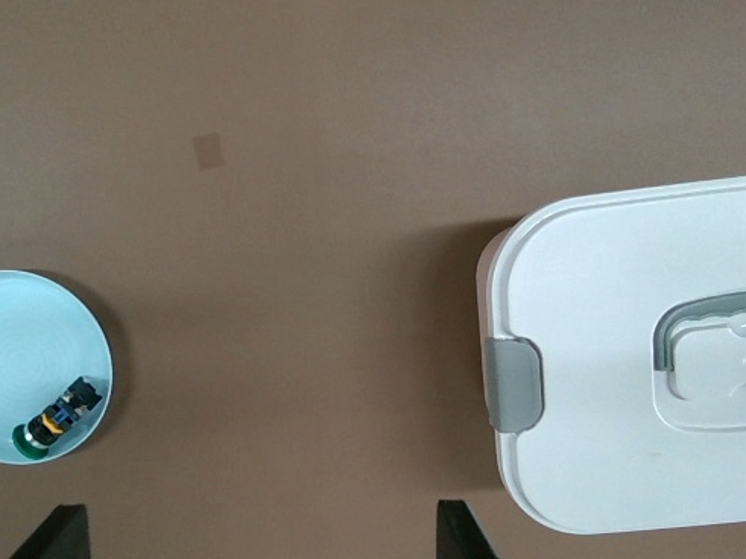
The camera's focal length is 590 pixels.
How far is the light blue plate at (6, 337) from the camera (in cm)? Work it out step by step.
Physical size ≈ 18.3 cm
Opposite edges: (12, 271), (12, 464)
Apparent size = 464 - 271 = 193 px
Depth = focal length · physical size / apparent size = 590 · 18.3 / 193 = 55.9 cm
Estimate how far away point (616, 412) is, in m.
0.394
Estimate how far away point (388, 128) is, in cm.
52.0
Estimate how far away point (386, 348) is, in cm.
54.8
